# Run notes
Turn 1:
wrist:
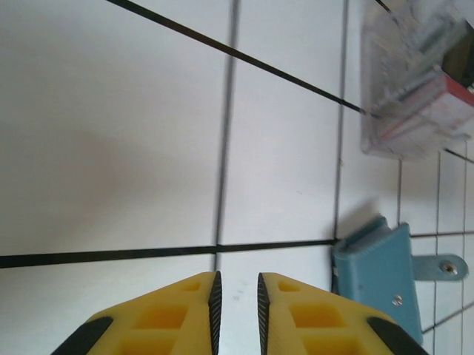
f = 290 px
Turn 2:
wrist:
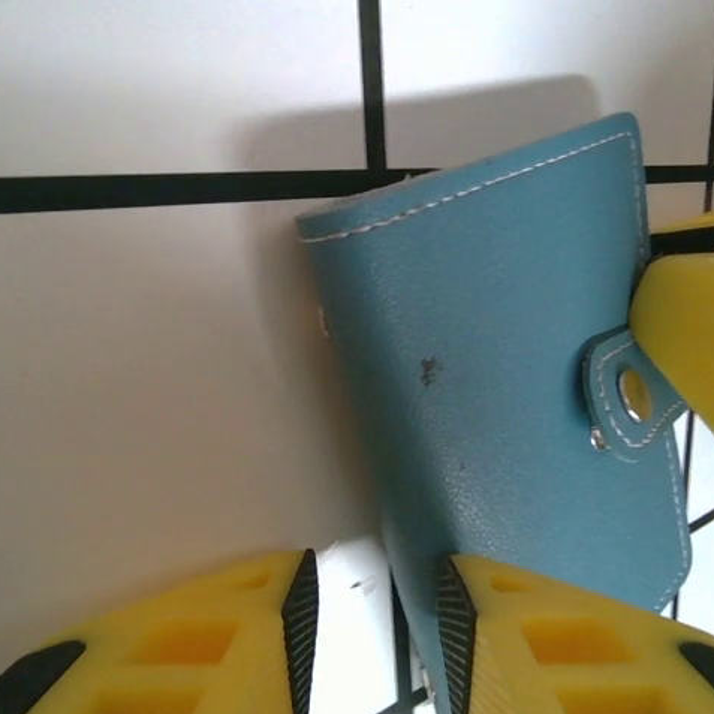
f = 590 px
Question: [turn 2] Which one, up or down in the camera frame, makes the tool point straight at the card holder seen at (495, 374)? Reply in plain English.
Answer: Up, as the camera sees it.

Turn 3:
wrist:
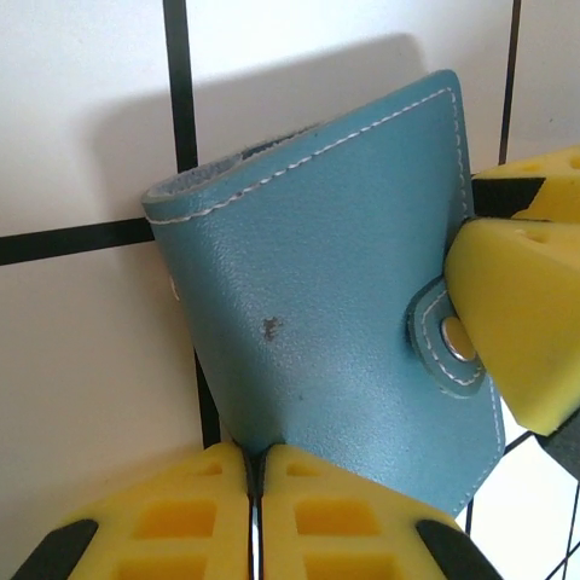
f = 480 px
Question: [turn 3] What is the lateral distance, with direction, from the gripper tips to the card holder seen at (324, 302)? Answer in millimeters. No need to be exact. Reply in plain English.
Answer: 12 mm to the right, approximately.

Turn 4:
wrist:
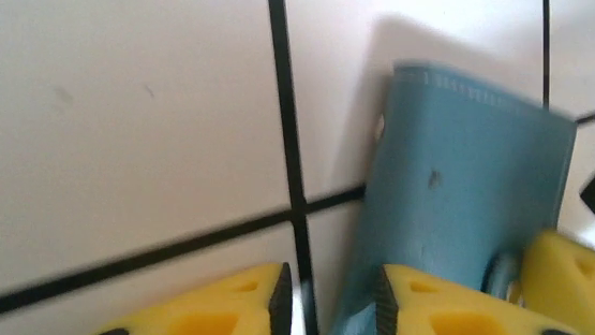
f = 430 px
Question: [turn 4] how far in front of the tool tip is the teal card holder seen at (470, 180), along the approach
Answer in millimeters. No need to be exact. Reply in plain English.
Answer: Around 17 mm to go.

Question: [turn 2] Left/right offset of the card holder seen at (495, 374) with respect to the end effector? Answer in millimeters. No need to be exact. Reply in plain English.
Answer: I'd say 18 mm to the right.

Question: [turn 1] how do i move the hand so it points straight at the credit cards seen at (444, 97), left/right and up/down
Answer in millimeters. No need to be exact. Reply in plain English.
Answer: Move 139 mm to the right and 35 mm up to align with the credit cards seen at (444, 97).

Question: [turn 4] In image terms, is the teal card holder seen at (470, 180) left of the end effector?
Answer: No.

